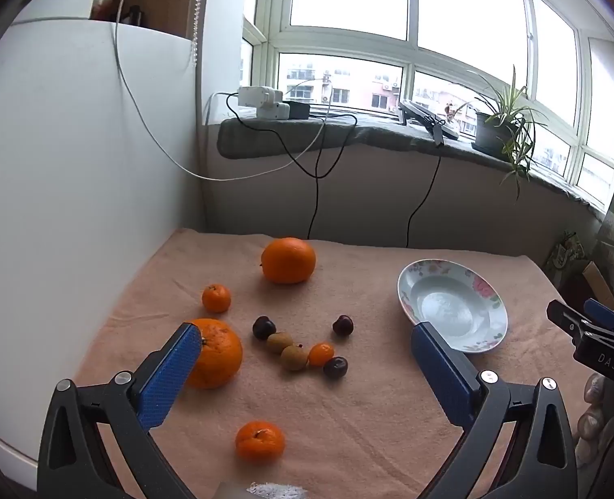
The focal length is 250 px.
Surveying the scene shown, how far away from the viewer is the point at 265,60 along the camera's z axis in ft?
3.02

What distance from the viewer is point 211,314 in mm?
290

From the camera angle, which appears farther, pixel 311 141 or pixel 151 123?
pixel 311 141

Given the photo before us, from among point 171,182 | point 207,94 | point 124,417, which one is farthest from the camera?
point 207,94

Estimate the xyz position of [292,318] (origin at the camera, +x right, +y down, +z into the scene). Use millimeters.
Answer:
(-18, 85, 297)

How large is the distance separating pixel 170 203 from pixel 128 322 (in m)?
0.24

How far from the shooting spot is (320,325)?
0.29 metres

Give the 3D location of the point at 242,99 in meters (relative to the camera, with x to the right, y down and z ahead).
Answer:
(-0.152, -0.359, 0.501)

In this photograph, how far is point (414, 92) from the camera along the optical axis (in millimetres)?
1017

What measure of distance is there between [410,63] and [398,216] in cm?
95.5

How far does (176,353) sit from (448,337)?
0.31 metres

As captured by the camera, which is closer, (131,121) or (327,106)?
(131,121)

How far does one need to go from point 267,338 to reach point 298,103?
48.9 centimetres

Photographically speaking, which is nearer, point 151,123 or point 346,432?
point 346,432

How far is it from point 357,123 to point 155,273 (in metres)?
0.48

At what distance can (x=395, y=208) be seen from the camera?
1.766 feet

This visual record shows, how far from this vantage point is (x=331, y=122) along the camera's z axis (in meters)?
0.47

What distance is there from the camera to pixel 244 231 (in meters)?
0.59

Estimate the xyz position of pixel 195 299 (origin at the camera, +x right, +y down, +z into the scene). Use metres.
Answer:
(-0.151, 0.068, 0.306)

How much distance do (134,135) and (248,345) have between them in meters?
0.33

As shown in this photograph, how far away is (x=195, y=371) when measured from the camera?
0.18 meters

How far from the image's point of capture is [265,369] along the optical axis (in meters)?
0.23

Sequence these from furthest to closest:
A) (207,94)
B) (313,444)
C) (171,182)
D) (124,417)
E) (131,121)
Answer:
(207,94) > (171,182) > (131,121) > (313,444) > (124,417)
